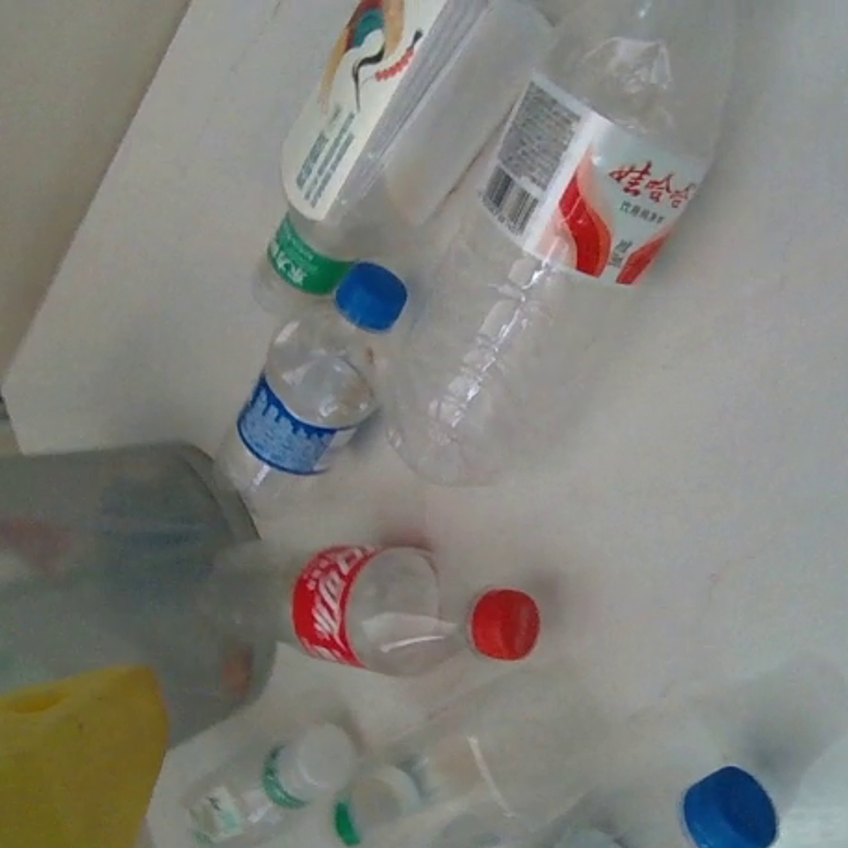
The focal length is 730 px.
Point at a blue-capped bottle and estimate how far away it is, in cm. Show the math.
Position in the image: (314, 398)
Endpoints: (266, 364), (370, 416)
Span in pixels = √((370 - 266)² + (416 - 364)²) = 116 px
Actual span ≈ 5.7 cm
Depth = focal length × actual span / span in pixels = 730 × 5.7 / 116 = 35.9 cm
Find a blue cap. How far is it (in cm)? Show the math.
Position in the image: (730, 817)
Endpoints: (692, 839), (768, 797)
Span in pixels = √((768 - 692)² + (839 - 797)²) = 87 px
Actual span ≈ 3.1 cm
Depth = focal length × actual span / span in pixels = 730 × 3.1 / 87 = 26.0 cm
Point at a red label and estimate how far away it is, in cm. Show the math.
Position in the image: (325, 583)
Endpoints: (322, 658), (340, 546)
Span in pixels = √((340 - 322)² + (658 - 546)²) = 113 px
Actual span ≈ 5.6 cm
Depth = focal length × actual span / span in pixels = 730 × 5.6 / 113 = 36.2 cm
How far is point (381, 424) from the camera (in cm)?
39.7
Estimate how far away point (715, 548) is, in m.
0.286
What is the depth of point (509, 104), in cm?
30.6
